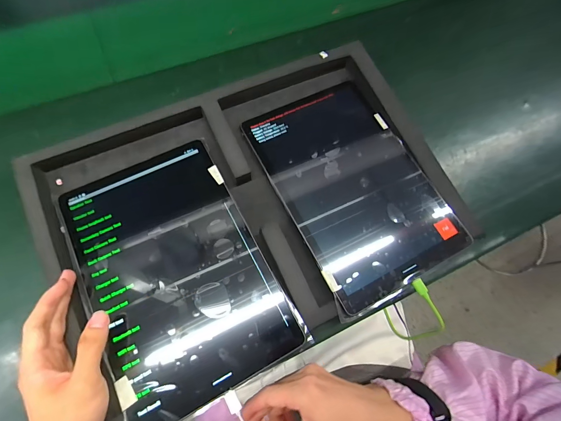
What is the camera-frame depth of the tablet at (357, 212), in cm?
34.5
